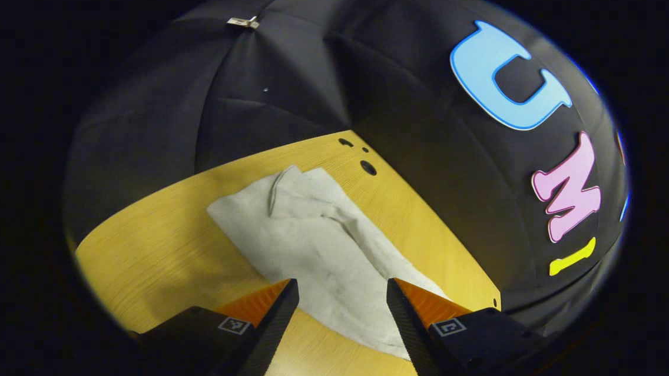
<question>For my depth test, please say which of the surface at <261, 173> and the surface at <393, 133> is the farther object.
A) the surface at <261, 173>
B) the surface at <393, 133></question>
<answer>B)</answer>
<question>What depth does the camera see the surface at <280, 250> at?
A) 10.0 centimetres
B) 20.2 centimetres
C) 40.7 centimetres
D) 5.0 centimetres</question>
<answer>B)</answer>
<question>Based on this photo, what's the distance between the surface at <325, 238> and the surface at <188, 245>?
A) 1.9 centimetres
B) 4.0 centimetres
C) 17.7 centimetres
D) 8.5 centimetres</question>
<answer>C)</answer>
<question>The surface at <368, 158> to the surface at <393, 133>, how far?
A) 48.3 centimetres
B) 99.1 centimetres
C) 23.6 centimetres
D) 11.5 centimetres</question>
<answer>D)</answer>
